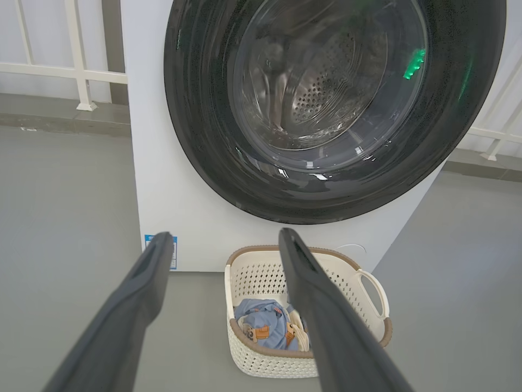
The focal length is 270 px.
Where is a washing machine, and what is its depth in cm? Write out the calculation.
Position in the image: (305, 99)
Edges: (132, 135), (463, 135)
Span in pixels = 463 - 132 = 331 px
Physical span ≈ 52.4 cm
Depth = focal length × physical span / span in pixels = 270 × 52.4 / 331 = 42.7 cm
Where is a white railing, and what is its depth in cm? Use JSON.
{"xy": [78, 72], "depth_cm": 108.0}
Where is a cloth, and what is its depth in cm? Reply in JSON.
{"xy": [274, 331], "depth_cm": 46.3}
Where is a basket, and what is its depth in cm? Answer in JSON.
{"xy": [254, 276], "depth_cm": 57.8}
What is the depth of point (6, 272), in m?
0.56
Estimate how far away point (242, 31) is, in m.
0.36
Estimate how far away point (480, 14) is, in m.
0.33
